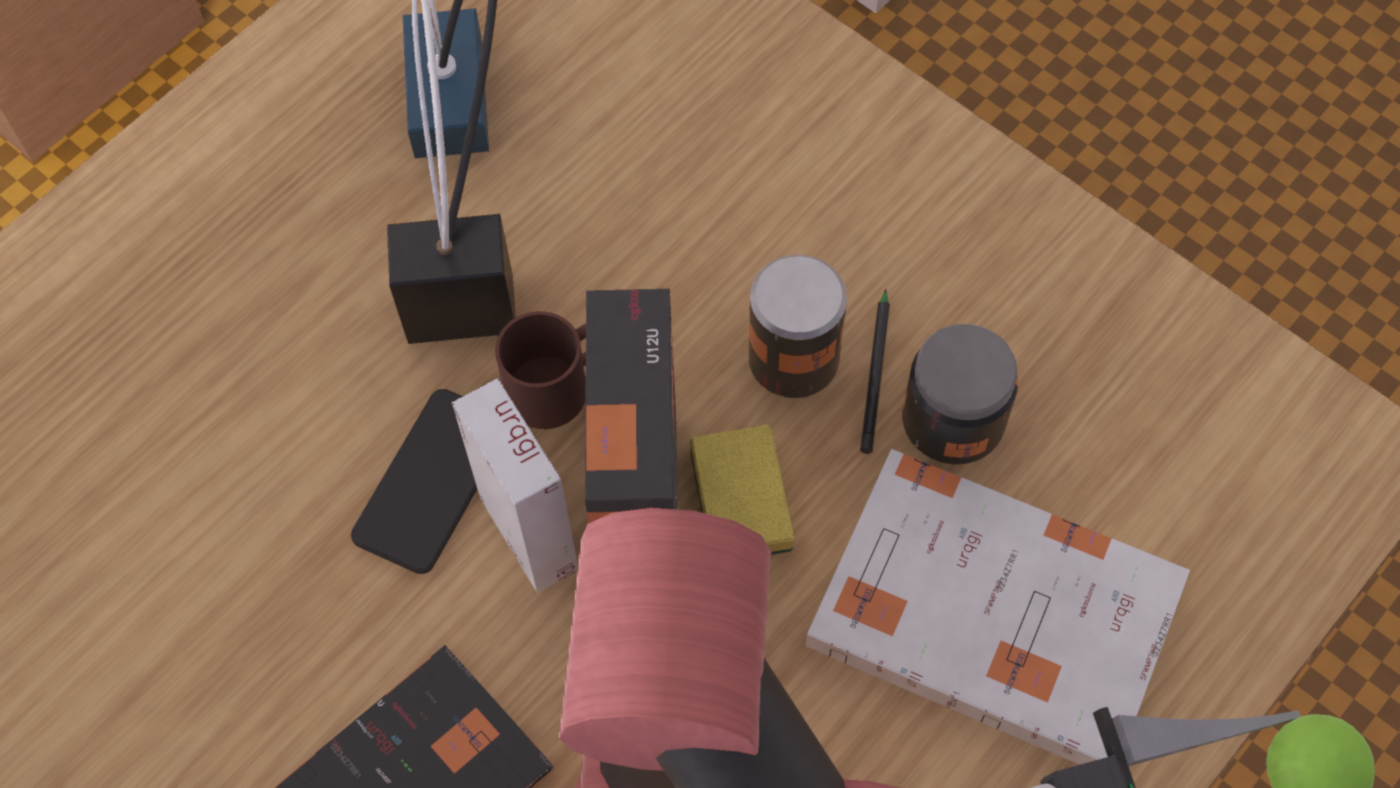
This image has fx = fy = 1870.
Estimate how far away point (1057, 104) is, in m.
2.71
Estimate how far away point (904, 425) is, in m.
1.48
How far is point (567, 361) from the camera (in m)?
1.52
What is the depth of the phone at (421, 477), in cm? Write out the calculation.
Real size ≈ 7.2 cm
Opposite edges: (392, 461), (468, 504)
Size in pixels = √((468 - 392)² + (504 - 461)²) = 87 px
Depth = focal length × real size / size in pixels = 1870 × 7.2 / 87 = 154.8 cm
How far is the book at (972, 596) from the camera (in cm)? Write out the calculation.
Real size ≈ 24.2 cm
Opposite edges: (848, 543), (1151, 674)
Size in pixels = √((1151 - 848)² + (674 - 543)²) = 330 px
Depth = focal length × real size / size in pixels = 1870 × 24.2 / 330 = 137.1 cm
